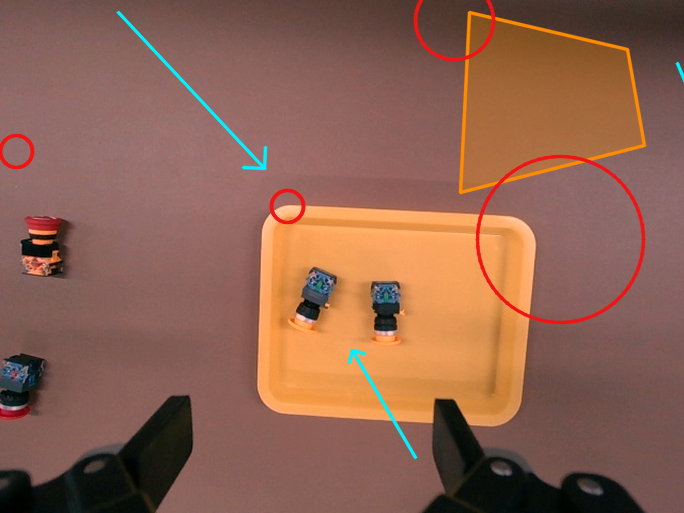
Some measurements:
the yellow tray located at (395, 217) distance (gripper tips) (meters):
0.361
